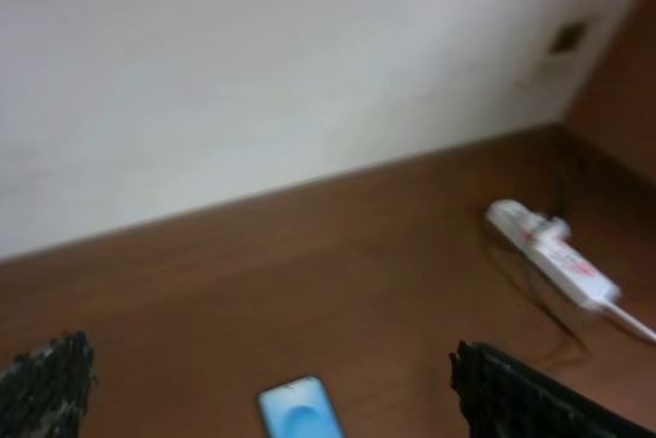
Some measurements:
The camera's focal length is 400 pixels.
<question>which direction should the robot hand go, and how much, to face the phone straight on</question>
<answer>2.0 centimeters to the right, 32.6 centimeters down</answer>
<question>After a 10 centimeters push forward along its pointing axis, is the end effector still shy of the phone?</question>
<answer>Yes</answer>
